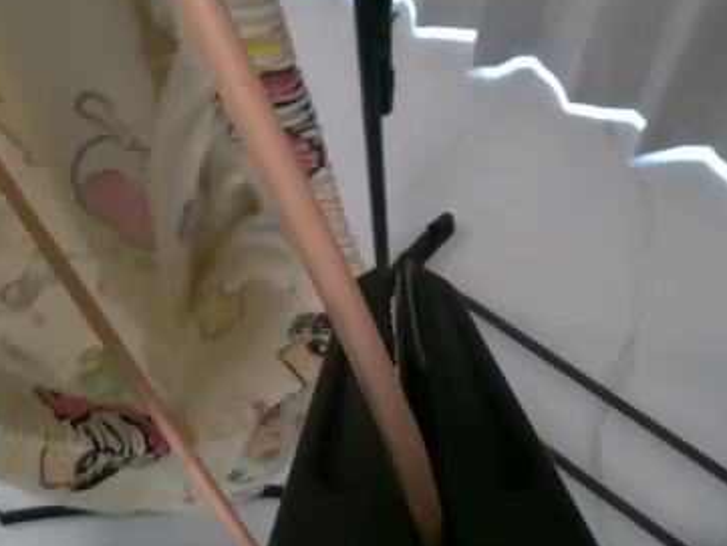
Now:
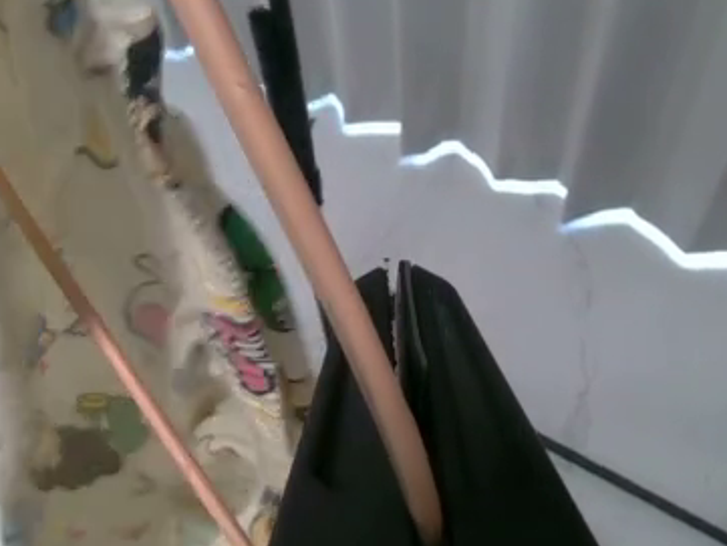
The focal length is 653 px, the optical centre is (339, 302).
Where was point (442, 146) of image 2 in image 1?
[517, 60]
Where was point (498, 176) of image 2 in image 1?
[573, 98]
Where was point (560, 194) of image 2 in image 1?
[637, 124]
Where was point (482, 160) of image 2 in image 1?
[557, 79]
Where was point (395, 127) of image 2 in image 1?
[470, 36]
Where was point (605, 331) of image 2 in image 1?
[663, 275]
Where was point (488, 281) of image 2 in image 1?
[547, 209]
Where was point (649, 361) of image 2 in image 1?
[706, 311]
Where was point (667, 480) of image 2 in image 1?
[707, 433]
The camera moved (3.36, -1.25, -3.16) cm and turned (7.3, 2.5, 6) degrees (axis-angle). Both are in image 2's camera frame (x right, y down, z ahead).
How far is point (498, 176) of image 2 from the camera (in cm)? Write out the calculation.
Same point in image 1: (573, 98)
Lens distortion: small
With the camera's turn undone = (573, 98) rotated by (-7.3, -2.5, -6) degrees = (517, 168)
Disparity in x = 517 - 498 = 19 px
Pixels from centre = 517 - 339 = 178 px
Depth = (focal length × move right - pixels from centre × move ahead) / disparity = (653 × 3.36 - 178 × (-3.16)) / 19 = (2194.08 - (-562.48)) / 19 = 2756.56 / 19 = 145.1 cm
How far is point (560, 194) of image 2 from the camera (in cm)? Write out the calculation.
Same point in image 1: (637, 124)
Lens distortion: small
With the camera's turn undone = (637, 124) rotated by (-7.3, -2.5, -6) degrees = (581, 186)
Disparity in x = 581 - 560 = 21 px
Pixels from centre = 581 - 339 = 242 px
Depth = (focal length × move right - pixels from centre × move ahead) / disparity = (653 × 3.36 - 242 × (-3.16)) / 21 = (2194.08 - (-764.72)) / 21 = 2958.8 / 21 = 140.9 cm
